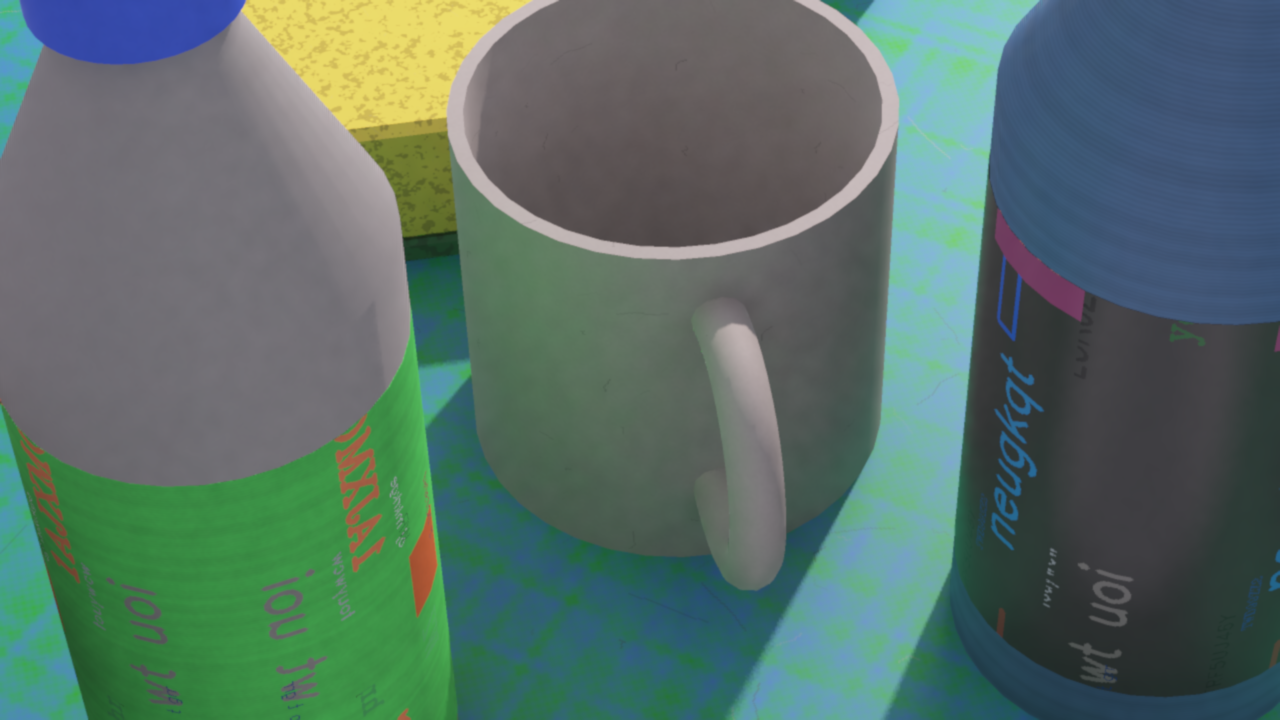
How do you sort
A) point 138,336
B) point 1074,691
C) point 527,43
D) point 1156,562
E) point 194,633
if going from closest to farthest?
point 138,336 < point 194,633 < point 1156,562 < point 1074,691 < point 527,43

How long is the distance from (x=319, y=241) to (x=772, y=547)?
0.402 feet

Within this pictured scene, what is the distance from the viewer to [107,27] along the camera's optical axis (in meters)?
0.338

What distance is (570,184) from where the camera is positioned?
0.541m

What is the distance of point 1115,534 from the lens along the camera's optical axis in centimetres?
44.0

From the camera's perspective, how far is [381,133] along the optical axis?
54.6 cm

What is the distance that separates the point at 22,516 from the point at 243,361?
176mm

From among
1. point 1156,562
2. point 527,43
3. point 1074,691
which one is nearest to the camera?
point 1156,562

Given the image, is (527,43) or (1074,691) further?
(527,43)

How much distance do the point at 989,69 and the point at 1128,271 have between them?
0.220m

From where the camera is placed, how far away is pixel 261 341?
36.3 centimetres

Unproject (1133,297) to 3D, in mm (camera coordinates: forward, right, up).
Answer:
(403, 75, 9)

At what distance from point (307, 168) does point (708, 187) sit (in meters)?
0.194

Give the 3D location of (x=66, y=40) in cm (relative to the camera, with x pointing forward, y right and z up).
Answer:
(34.1, -7.3, 4.1)

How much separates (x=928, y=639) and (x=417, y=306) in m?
0.136

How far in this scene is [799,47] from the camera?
51.3 centimetres

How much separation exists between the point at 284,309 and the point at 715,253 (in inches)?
4.42

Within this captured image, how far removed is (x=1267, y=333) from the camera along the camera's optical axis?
1.325 feet

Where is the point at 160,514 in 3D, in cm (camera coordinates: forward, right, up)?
(38.0, -6.8, -2.2)

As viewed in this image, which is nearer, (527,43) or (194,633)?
(194,633)

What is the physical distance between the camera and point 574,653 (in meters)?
0.496

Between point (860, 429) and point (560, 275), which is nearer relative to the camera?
point (560, 275)

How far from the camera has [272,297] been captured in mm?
362
